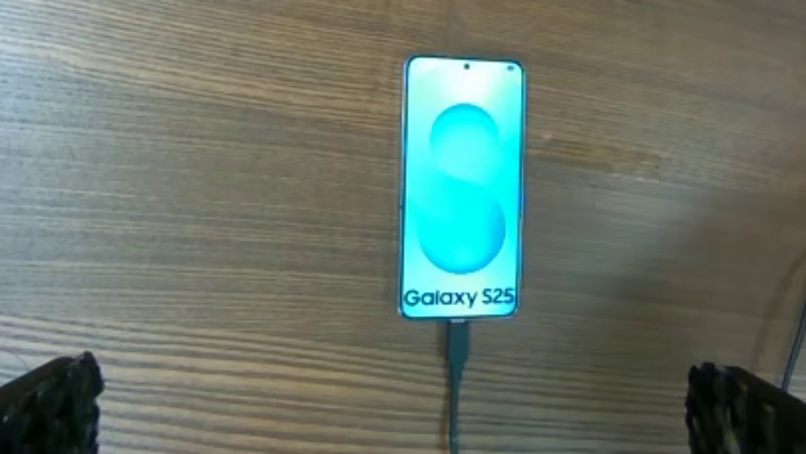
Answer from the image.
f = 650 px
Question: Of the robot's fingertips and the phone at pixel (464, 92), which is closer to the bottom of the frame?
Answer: the robot's fingertips

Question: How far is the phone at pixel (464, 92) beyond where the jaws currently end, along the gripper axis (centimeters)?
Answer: 26.8 centimeters

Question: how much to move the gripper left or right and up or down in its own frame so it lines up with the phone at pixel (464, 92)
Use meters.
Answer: right: 0.033 meters, down: 0.048 meters

